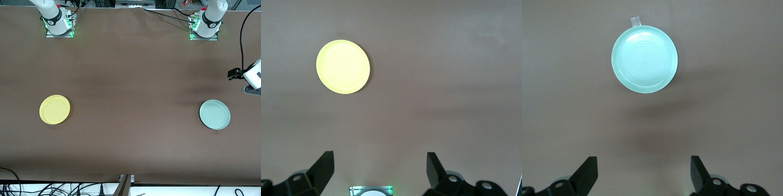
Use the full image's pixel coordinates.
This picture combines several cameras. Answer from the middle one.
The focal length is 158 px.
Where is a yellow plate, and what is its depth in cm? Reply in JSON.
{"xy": [342, 66], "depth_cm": 55.8}
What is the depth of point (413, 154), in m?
0.66
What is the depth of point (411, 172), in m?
0.69
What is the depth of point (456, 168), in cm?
68.1
